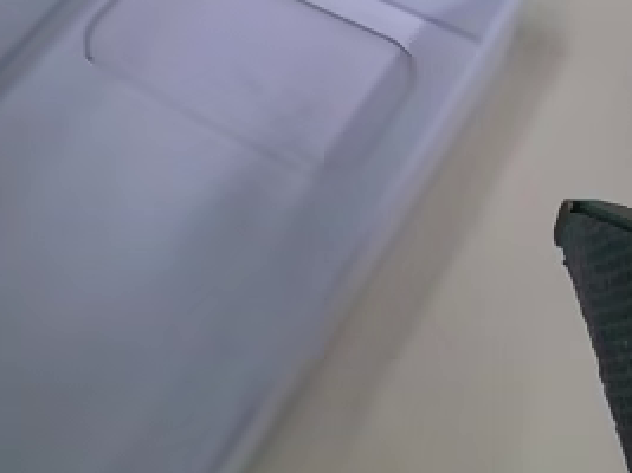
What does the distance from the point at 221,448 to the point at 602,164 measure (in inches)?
4.22

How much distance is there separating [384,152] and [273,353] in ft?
0.189

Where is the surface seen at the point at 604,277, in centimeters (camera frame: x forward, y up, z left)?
(10.0, -0.4, -2.9)

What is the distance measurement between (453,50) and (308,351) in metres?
0.093

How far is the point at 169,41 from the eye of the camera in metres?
0.233

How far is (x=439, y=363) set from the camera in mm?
187

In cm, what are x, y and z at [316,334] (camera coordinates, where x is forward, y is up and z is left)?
(18.2, -1.9, 0.0)

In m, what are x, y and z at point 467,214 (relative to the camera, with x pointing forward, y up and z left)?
(0.208, 0.005, -0.032)

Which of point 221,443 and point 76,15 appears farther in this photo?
point 76,15

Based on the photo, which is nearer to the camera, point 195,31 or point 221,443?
point 221,443

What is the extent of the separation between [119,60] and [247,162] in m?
0.046

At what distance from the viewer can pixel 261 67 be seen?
0.754 feet

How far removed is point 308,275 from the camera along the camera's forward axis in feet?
0.644

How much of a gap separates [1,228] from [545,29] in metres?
0.141

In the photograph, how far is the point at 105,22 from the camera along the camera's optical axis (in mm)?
237

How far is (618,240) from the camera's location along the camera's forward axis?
0.318 feet

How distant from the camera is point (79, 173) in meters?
0.210

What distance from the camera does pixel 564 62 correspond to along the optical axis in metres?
0.235

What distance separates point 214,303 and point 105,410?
31 mm

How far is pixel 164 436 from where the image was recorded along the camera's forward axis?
17.5 cm
